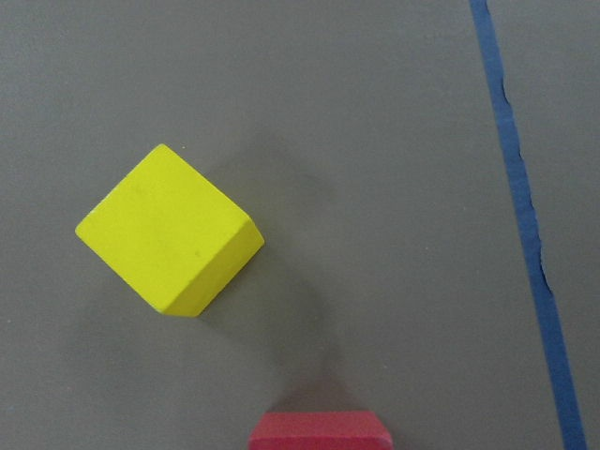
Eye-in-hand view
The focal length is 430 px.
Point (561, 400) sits 0.200 m from the camera.
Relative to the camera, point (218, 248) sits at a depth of 0.168 m.
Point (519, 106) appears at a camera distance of 0.233 m.
